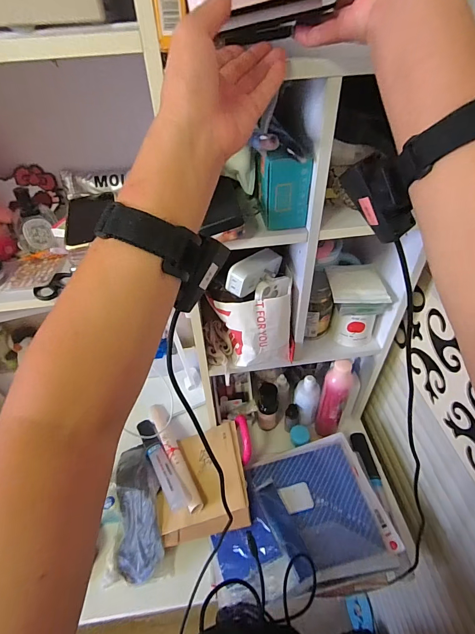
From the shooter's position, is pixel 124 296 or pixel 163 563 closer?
pixel 124 296

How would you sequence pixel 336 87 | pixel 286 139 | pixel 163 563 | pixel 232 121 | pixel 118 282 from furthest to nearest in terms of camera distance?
pixel 163 563 → pixel 286 139 → pixel 336 87 → pixel 232 121 → pixel 118 282

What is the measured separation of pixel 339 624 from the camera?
1094 millimetres

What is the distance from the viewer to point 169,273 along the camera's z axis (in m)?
0.246

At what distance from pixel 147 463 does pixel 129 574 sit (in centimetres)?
19.7

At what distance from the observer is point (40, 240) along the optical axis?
1.826ft

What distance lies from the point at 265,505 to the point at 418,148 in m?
0.677

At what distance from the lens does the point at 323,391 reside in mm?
753

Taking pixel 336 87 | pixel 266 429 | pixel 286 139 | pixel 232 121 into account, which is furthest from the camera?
pixel 266 429

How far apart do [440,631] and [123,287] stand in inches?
37.12

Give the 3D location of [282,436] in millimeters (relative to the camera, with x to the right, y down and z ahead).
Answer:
(112, 298, 854)

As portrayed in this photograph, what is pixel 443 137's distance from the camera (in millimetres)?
217

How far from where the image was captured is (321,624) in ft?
3.593

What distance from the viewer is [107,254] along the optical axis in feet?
0.749

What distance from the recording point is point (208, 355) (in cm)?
66.3

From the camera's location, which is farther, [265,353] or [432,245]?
[265,353]

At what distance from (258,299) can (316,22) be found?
34.9 centimetres

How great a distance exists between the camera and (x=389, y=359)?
778 mm

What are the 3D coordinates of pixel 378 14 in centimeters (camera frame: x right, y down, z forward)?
(9.7, -20.8, 23.5)

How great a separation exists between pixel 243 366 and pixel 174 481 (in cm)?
27.8

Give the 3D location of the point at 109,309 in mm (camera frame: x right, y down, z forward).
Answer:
(-84, -5, 225)

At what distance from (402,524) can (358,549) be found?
14.4 cm

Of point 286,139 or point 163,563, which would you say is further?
point 163,563
